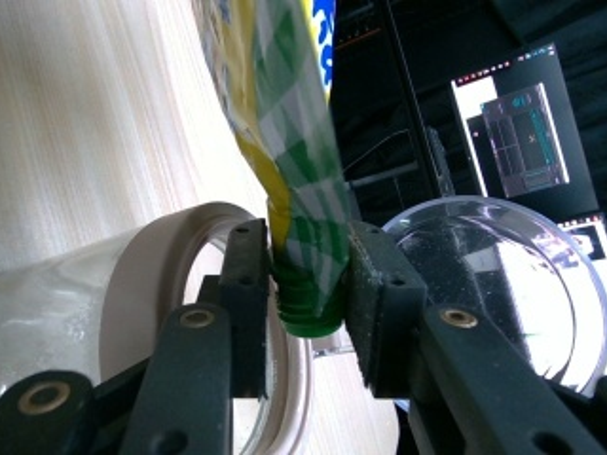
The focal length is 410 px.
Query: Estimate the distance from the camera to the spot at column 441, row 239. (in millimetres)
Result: 163 mm.
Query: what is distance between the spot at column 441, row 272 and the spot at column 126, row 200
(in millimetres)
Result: 156 mm.
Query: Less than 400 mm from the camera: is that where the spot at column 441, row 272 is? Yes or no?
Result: Yes.
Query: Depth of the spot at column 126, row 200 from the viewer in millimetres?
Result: 209 mm.
